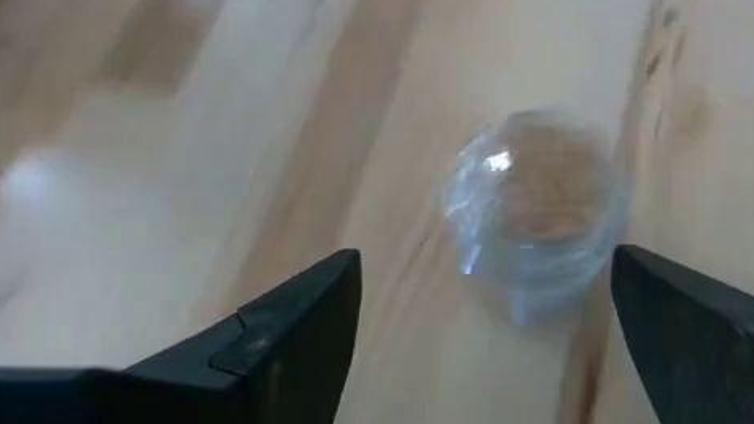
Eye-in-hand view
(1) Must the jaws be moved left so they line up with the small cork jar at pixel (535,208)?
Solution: no
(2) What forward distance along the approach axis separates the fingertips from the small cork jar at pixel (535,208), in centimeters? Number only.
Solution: 5.2
